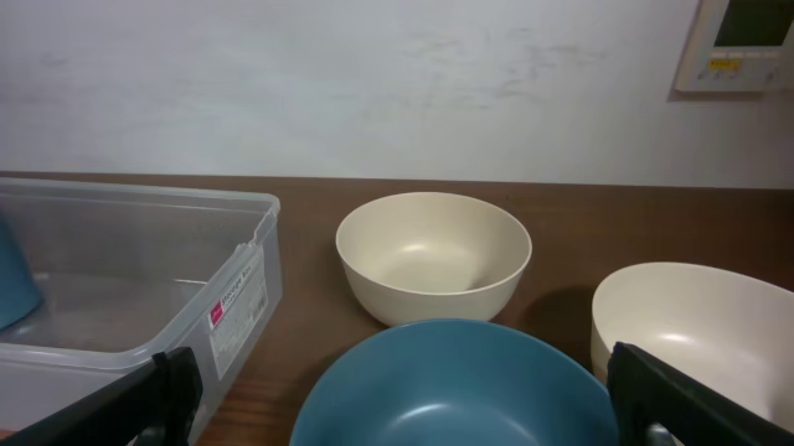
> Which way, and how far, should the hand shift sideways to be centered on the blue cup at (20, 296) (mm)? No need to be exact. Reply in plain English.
About 338mm left, I think.
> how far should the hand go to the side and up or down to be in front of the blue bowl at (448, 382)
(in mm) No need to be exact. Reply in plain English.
Jog 35mm right and 134mm down.
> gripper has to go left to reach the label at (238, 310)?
yes
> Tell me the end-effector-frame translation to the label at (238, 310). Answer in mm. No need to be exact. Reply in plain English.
Move the gripper 110mm left, 104mm down and 160mm forward.
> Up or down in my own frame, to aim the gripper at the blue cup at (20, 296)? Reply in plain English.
Move the gripper down.
